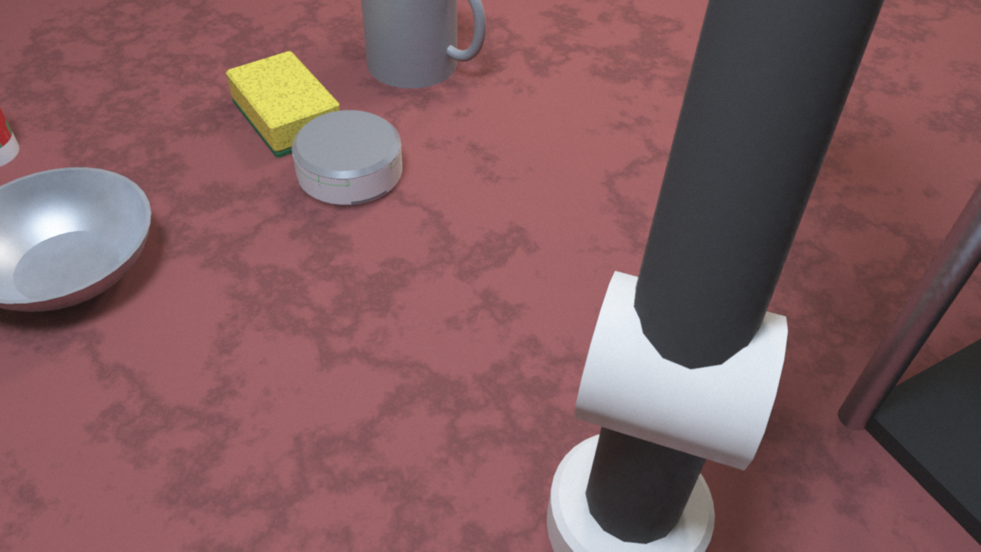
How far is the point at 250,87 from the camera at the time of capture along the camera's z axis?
68.7 cm

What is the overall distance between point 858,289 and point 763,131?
0.386m

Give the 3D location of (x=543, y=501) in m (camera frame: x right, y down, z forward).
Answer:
(0.031, 0.131, 0.475)

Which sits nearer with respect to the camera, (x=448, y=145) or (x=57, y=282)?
(x=57, y=282)

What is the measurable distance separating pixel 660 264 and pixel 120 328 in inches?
15.72

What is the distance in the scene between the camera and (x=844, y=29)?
0.243 meters

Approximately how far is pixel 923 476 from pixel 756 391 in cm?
24.3

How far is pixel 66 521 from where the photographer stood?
18.00 inches

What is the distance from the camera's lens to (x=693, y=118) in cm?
27.7

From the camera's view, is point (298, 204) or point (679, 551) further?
point (298, 204)

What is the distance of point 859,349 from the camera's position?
559mm

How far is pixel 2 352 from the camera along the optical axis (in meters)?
0.535

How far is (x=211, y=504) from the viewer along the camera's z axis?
46.7 cm

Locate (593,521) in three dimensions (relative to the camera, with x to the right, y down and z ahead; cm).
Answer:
(5.4, 12.9, 43.0)

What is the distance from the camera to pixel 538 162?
2.245 feet

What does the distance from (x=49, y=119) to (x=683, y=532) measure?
615 mm

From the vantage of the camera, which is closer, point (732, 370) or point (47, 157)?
point (732, 370)
